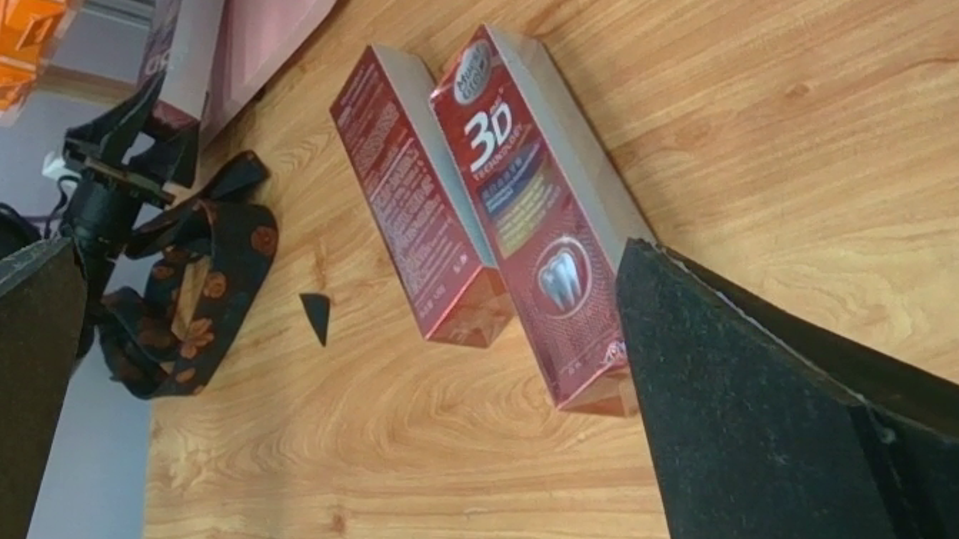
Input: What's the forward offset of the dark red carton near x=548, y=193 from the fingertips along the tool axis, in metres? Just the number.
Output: 0.167
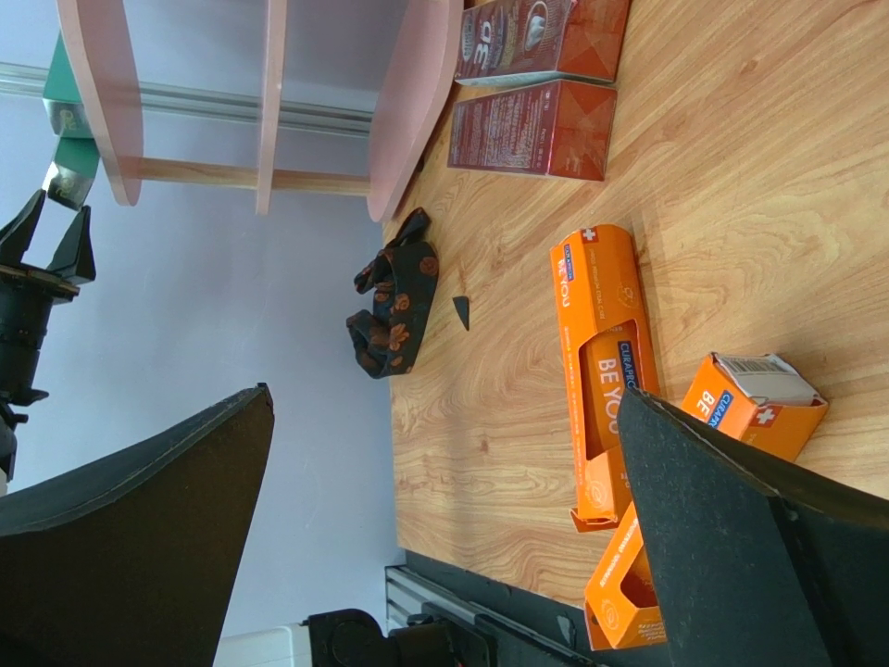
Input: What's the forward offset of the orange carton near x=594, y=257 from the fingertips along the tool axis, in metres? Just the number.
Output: 0.160
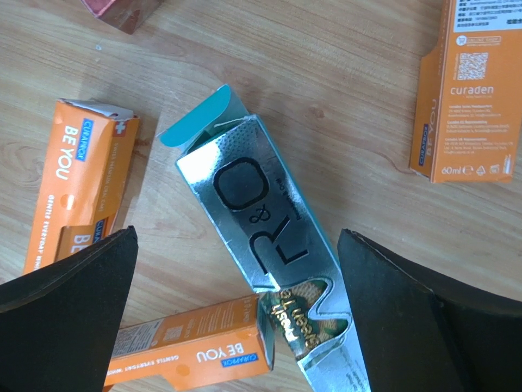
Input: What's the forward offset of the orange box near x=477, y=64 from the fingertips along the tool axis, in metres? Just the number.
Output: 0.064
